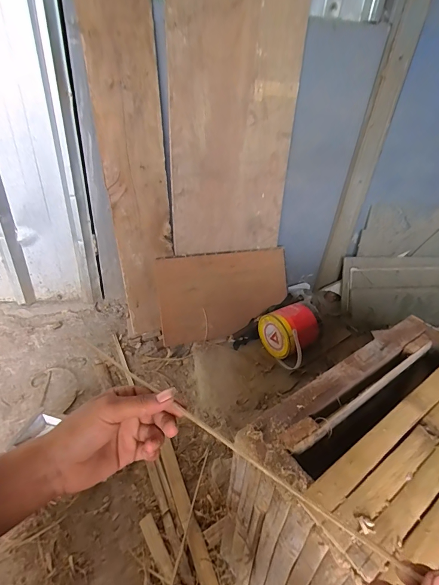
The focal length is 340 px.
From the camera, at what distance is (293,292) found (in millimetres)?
1398

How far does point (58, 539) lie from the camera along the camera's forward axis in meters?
0.722

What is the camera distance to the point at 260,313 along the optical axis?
120.5 cm

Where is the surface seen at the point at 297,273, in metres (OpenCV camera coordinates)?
(0.320, -0.080, 1.388)

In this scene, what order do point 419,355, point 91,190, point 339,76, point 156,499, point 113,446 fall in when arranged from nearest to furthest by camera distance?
point 113,446
point 419,355
point 156,499
point 339,76
point 91,190

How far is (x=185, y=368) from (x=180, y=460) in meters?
0.296

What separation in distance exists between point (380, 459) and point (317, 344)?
2.404 ft

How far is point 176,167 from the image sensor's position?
1023mm

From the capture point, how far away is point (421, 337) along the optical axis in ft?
2.119

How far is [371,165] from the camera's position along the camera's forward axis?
1.128m

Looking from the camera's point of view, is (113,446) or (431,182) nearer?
(113,446)

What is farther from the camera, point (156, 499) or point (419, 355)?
point (156, 499)

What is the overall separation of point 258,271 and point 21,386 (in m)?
0.841

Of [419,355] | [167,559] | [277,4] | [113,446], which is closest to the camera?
[113,446]

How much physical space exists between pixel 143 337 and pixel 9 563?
2.178 ft

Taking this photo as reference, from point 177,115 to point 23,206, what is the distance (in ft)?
2.012

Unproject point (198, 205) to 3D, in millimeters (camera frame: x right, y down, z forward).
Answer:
(-66, -280, 1090)

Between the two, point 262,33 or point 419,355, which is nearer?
point 419,355

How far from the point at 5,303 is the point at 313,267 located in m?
1.218

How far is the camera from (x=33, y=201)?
1141 mm

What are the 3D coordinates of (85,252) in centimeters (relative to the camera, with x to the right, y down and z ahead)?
(-48.6, -14.4, 122.9)

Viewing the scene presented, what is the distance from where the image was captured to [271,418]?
1.599 feet

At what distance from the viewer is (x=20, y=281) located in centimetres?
125.8
